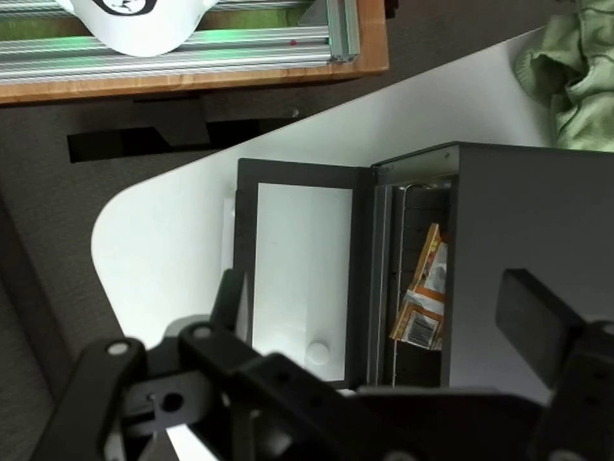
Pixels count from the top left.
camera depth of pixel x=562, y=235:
44.2cm
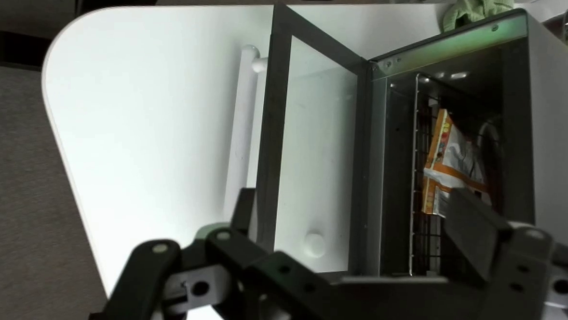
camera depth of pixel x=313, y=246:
40.7cm
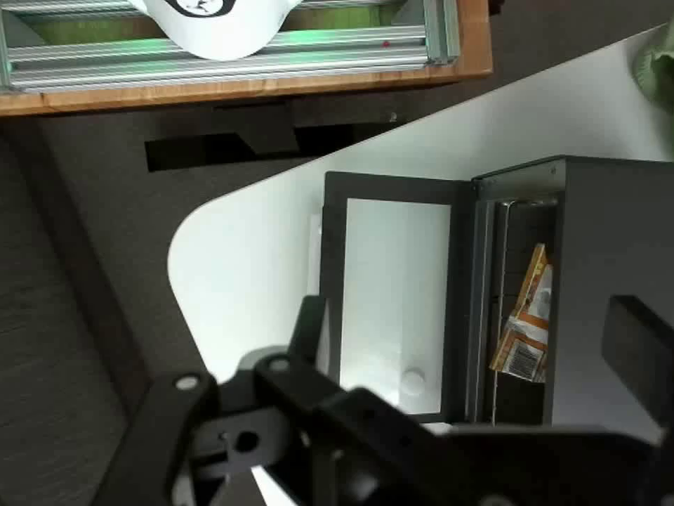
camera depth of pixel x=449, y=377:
59.7cm
